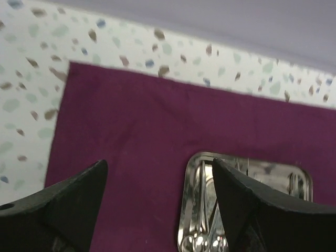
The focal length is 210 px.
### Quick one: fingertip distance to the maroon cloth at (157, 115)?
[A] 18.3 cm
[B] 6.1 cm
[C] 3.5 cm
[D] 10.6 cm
[A]

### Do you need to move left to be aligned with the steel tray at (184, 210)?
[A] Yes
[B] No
[B]

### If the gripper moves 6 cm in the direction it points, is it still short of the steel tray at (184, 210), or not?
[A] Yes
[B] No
[B]

